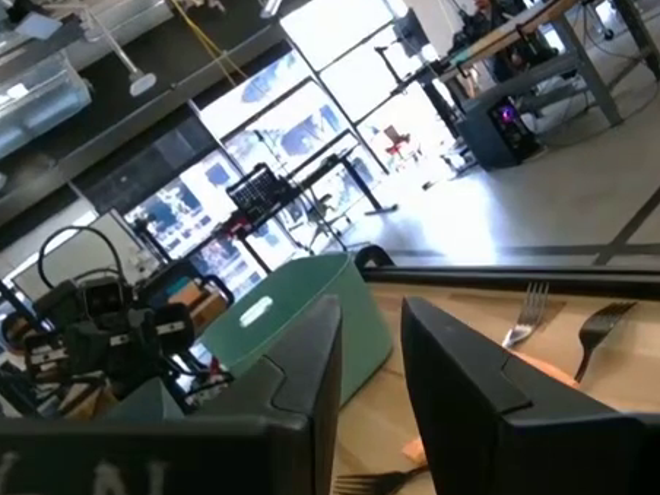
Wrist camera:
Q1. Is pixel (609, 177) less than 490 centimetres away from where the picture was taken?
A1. yep

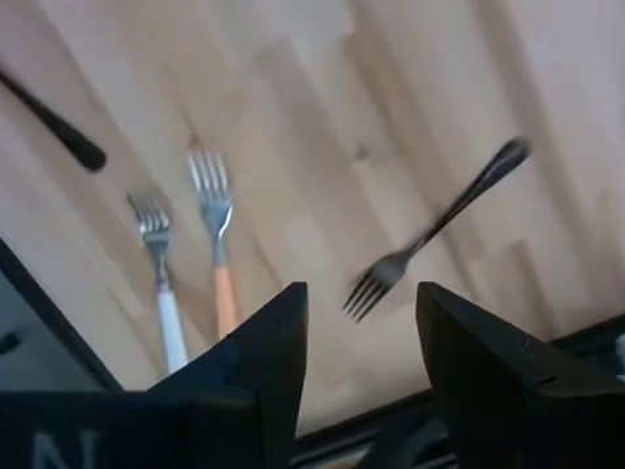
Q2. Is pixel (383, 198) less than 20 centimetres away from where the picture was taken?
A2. nope

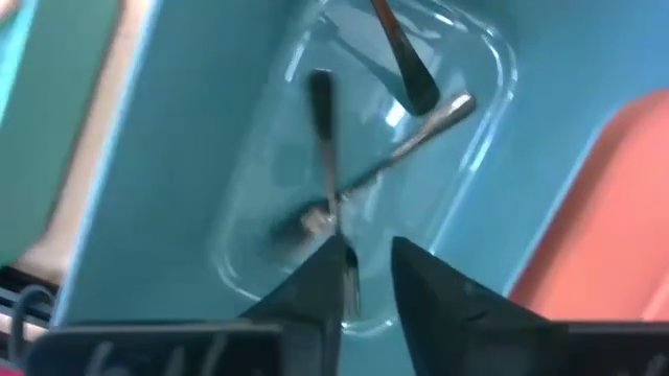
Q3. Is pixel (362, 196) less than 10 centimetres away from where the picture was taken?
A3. nope

